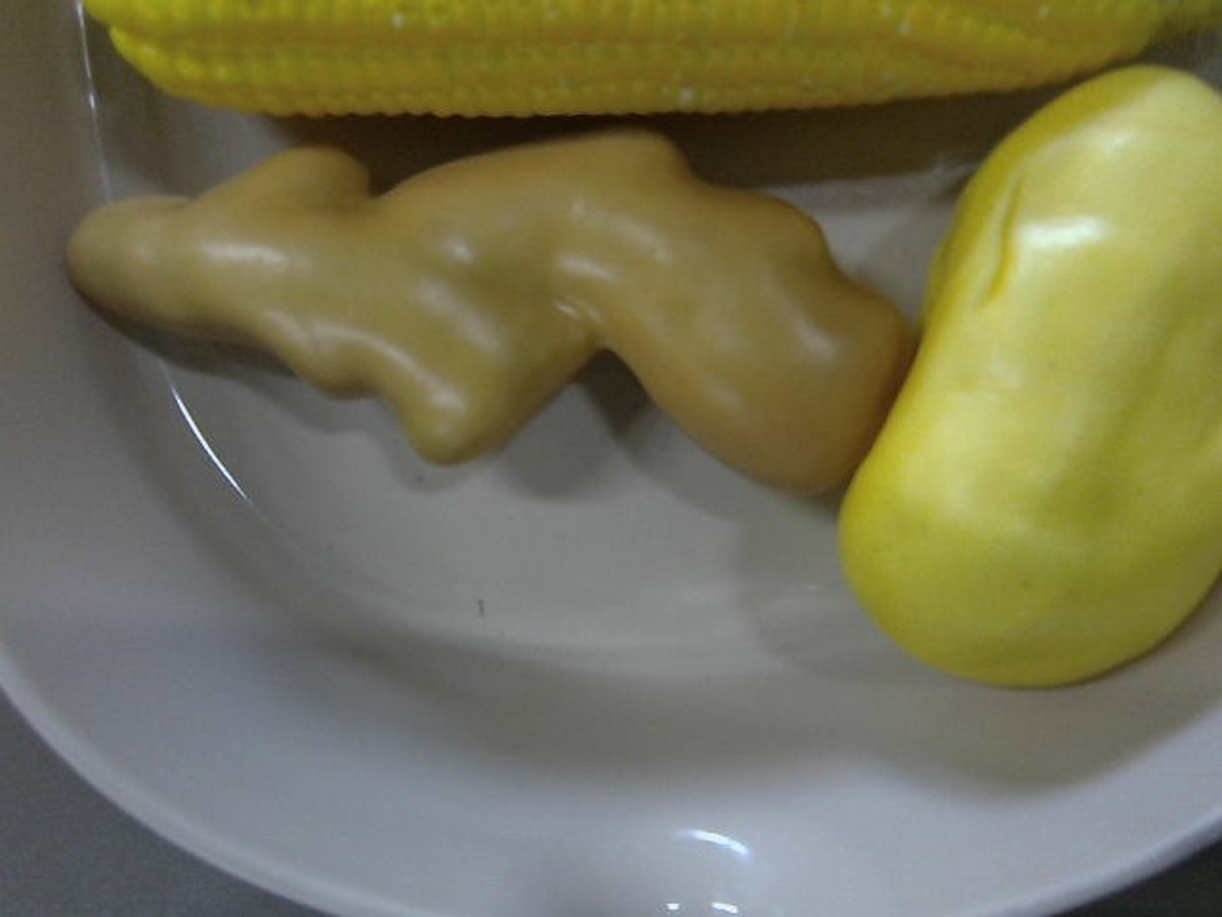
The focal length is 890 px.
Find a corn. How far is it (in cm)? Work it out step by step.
Pixel: (252, 56)
Opposite edges: (126, 57), (1123, 57)
Size in pixels = 1123 - 126 = 997 px
Actual size ~ 14.4 cm
Distance = focal length * actual size / size in pixels = 890 * 14.4 / 997 = 12.9 cm
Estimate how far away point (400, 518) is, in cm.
16.8
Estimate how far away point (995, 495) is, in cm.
11.4
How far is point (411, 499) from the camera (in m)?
0.168
